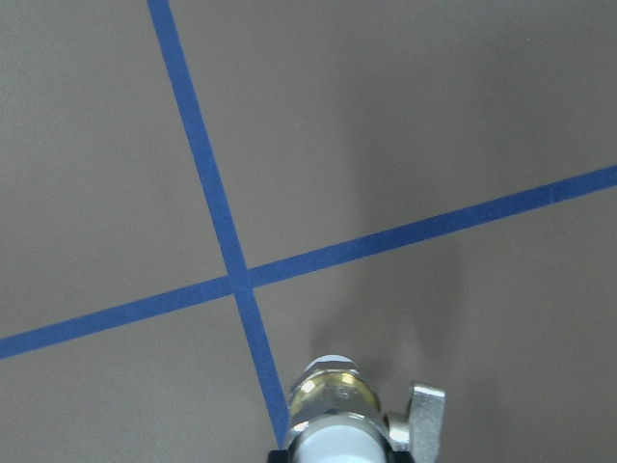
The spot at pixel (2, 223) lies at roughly 23 centimetres from the camera.
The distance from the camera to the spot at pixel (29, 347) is 23 centimetres.
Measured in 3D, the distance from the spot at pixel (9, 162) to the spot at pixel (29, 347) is 10 centimetres.
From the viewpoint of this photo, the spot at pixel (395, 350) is 23 centimetres away.
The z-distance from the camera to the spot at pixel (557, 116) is 22 centimetres.
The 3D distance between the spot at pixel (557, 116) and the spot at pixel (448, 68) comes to 6 centimetres.
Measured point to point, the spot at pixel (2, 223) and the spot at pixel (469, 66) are 25 centimetres apart.
